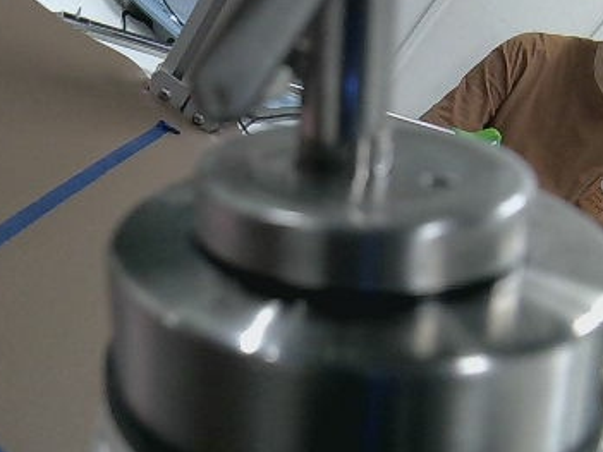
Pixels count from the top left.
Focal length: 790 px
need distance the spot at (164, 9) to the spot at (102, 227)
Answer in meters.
0.650 m

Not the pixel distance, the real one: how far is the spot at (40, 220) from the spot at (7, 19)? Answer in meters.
0.241 m

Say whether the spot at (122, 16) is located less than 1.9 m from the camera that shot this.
yes

